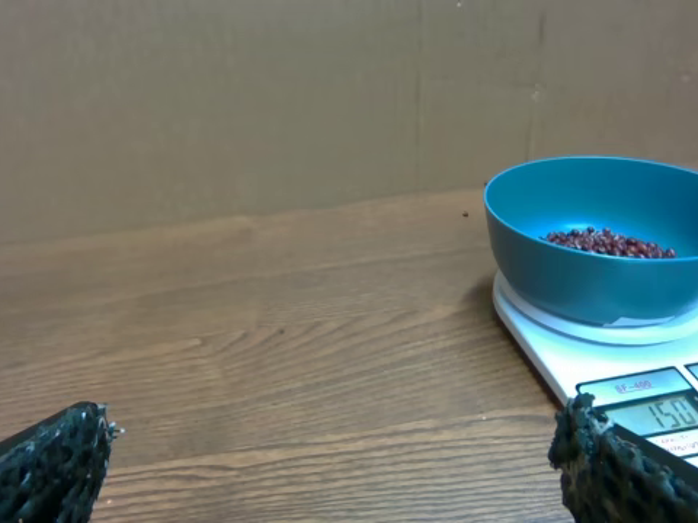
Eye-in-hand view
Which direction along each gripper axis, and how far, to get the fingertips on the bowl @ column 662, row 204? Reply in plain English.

Move the gripper 25.2 cm right, 4.7 cm down and 27.8 cm forward.

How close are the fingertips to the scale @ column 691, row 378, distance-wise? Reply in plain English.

roughly 29.1 cm

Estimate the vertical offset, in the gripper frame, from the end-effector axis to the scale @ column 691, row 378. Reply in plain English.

Go 11.7 cm down.

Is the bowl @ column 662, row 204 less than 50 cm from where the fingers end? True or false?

true

